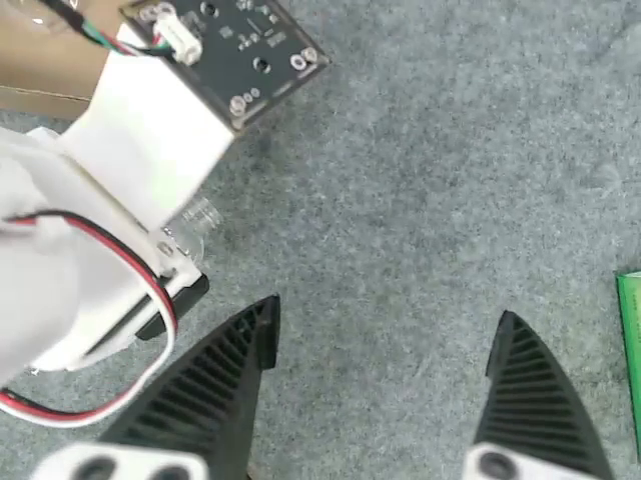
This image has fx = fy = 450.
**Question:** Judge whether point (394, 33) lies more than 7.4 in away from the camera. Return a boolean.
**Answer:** True

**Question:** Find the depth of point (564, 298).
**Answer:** 11.4 in.

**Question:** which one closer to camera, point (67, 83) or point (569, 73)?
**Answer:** Point (67, 83).

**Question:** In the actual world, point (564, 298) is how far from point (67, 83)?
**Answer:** 12.8 in.

